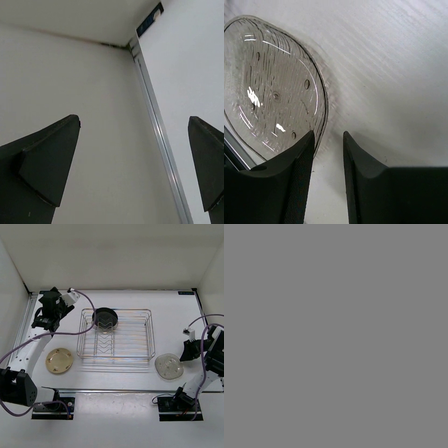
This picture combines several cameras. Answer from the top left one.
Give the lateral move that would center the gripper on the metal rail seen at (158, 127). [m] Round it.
right 0.05

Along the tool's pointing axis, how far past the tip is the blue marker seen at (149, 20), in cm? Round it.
41

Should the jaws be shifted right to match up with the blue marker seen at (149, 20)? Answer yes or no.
yes

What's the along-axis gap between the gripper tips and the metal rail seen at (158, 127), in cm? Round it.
20

